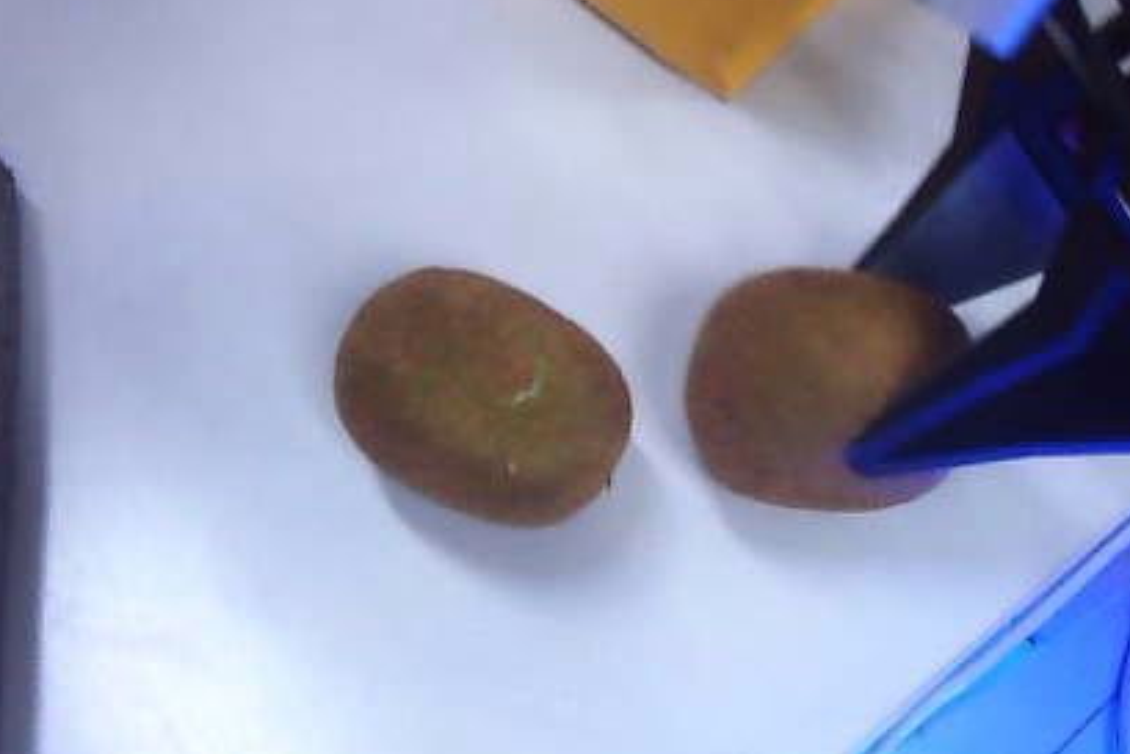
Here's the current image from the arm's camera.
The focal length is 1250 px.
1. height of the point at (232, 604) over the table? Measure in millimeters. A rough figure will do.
It's 0 mm up.
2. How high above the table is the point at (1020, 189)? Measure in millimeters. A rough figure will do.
Its height is 62 mm.
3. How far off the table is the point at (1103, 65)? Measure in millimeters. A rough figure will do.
It's 104 mm up.
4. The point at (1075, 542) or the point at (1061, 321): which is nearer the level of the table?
The point at (1075, 542) is lower.
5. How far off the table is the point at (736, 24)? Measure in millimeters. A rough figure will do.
It's 31 mm up.
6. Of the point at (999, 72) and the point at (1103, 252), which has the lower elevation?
It's the point at (999, 72).
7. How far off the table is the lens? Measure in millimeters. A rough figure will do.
The camera is at 297 mm.
